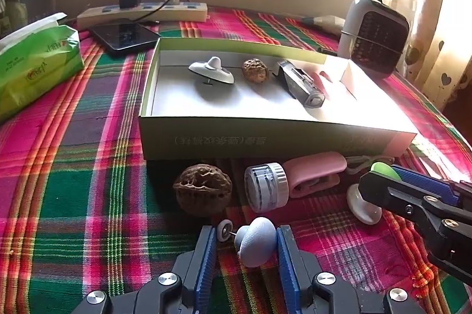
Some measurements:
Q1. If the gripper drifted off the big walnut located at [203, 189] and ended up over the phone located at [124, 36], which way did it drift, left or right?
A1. Left.

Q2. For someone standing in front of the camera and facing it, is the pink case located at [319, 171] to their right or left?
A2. Left.

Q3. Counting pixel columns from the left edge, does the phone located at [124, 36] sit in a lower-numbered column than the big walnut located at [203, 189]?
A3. Yes.

